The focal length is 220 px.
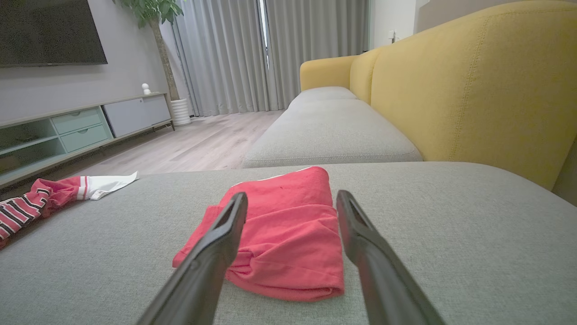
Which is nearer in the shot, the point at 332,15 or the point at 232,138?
the point at 232,138

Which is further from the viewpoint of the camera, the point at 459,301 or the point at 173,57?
the point at 173,57

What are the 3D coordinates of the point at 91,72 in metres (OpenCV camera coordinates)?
(-2.051, -1.123, 2.217)

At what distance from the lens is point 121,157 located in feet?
6.805

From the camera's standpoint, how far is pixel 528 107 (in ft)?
1.524

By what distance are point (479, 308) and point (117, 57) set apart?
11.585ft

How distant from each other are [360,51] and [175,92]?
9.066 ft

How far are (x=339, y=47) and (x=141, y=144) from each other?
2.958 meters

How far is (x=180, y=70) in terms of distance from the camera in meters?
3.590

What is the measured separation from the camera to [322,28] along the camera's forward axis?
3169 mm

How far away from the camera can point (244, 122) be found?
119.17 inches

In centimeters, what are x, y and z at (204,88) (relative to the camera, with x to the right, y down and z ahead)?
(-142.2, -156.5, 374.5)

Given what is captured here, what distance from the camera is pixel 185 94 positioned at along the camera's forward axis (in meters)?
3.728

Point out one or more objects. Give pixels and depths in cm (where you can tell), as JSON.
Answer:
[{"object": "potted plant", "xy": [151, 8]}, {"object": "dark screen", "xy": [49, 31], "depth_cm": 175.4}, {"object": "low cabinet", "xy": [81, 127], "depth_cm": 182.2}]

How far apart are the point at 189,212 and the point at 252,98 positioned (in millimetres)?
3702

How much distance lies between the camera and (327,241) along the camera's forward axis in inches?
8.58

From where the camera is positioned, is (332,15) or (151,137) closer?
(151,137)

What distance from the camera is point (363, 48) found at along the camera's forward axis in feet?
10.526
